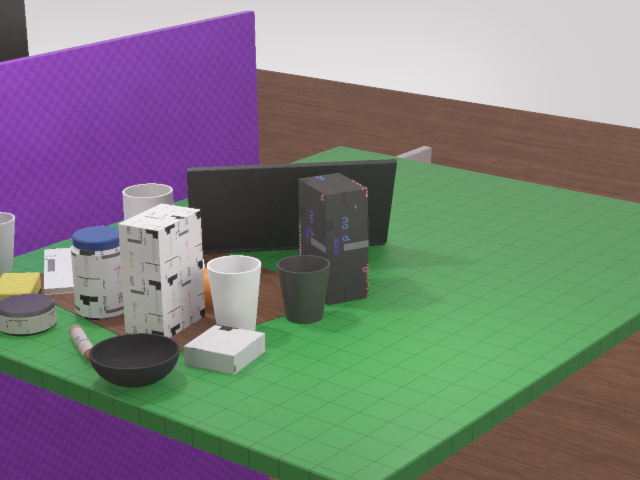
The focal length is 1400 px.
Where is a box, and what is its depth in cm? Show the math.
Pixel: (224, 349)
Endpoints: (189, 342), (259, 355)
Span in the image = √((259 - 189)² + (355 - 342)²) = 71 px
Physical span ≈ 9.5 cm
Distance = focal length · physical span / span in the image = 1400 · 9.5 / 71 = 187.3 cm
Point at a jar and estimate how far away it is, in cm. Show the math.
Pixel: (97, 273)
Endpoints: (93, 226), (99, 319)
Span in the image = √((99 - 93)² + (319 - 226)²) = 93 px
Physical span ≈ 13.5 cm
Distance = focal length · physical span / span in the image = 1400 · 13.5 / 93 = 203.2 cm
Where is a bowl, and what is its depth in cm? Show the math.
Pixel: (134, 356)
Endpoints: (90, 360), (177, 360)
Span in the image = 177 - 90 = 87 px
Physical span ≈ 11.0 cm
Distance = focal length · physical span / span in the image = 1400 · 11.0 / 87 = 177.0 cm
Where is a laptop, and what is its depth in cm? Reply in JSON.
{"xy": [272, 202], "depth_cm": 219.2}
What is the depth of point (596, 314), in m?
2.006
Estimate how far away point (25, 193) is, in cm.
258.1
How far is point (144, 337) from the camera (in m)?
1.858
